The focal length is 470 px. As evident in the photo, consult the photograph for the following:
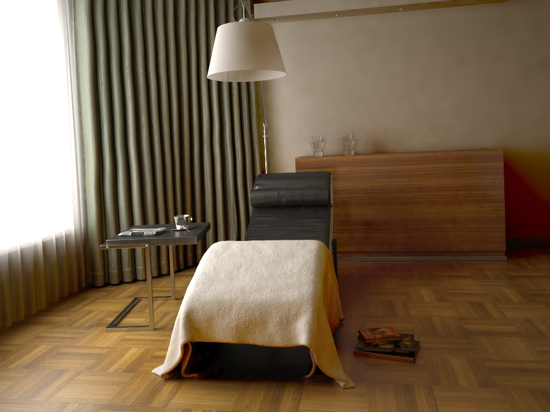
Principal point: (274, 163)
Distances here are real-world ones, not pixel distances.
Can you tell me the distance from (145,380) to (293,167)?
2.70 metres

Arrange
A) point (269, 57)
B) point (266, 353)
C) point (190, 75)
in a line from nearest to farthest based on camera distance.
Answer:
point (266, 353)
point (269, 57)
point (190, 75)

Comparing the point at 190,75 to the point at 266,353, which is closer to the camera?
the point at 266,353

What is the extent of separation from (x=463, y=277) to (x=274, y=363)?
182 cm

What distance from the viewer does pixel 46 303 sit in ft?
10.6

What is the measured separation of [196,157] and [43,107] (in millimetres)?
1305

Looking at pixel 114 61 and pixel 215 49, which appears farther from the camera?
pixel 114 61

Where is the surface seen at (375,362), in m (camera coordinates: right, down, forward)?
(0.46, 0.91, 2.16)

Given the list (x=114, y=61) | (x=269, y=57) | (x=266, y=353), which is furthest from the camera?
(x=114, y=61)

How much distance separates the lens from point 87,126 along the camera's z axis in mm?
3514

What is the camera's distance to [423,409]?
1776 millimetres

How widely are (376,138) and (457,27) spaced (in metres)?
1.21

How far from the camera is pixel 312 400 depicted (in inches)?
73.7

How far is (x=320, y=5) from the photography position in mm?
4174

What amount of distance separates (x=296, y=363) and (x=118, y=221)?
2.03m

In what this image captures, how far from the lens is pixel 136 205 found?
3.66 m

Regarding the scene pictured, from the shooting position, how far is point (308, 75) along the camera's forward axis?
4.46 m

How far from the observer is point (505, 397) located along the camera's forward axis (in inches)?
72.0

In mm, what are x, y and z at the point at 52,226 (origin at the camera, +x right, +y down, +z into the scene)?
(-1468, 419, 3136)

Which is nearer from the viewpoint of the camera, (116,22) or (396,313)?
(396,313)

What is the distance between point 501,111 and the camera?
4.18 m

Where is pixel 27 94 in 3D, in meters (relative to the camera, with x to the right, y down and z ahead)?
(-1.55, -0.43, 2.97)

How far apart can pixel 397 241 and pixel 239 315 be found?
227cm
